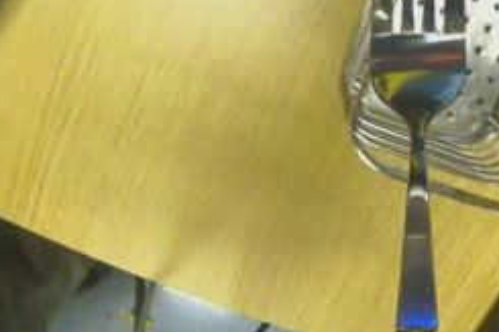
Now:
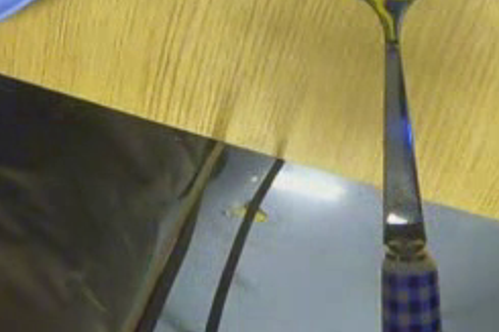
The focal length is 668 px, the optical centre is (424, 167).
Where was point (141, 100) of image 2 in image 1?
[7, 203]
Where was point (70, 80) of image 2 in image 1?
out of view
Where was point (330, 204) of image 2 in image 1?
[203, 322]
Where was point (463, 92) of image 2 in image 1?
[329, 226]
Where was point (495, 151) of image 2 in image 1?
[358, 287]
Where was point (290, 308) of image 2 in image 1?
out of view
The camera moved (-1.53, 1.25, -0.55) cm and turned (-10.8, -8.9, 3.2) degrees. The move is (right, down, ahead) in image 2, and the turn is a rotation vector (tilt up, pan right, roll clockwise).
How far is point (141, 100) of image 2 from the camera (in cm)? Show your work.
Same point in image 1: (7, 203)
Lens distortion: too large to triangulate
Estimated depth ≈ 30.0 cm
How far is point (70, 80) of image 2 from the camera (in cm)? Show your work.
Same point in image 1: out of view, so can't triangulate
Estimated depth ≈ 29.1 cm
